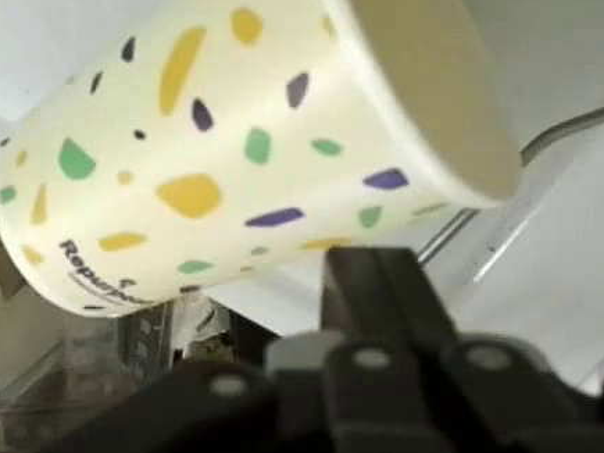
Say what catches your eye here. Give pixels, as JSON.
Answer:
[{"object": "cup", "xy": [202, 139]}]

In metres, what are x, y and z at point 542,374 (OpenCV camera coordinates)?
(0.029, 0.018, 0.130)

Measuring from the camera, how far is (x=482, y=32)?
10.91 inches

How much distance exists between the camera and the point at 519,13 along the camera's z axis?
27.4 cm

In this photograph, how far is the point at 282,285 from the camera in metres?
0.317

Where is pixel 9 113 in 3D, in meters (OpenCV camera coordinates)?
(-0.087, -0.034, 0.294)

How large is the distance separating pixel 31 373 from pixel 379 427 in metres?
0.529

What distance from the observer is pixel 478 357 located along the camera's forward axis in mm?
131

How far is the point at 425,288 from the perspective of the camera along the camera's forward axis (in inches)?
6.04

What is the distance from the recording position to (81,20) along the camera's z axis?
279 mm

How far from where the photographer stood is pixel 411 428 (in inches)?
4.23

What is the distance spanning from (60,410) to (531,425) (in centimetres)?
53.9

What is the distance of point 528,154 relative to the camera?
0.289 meters
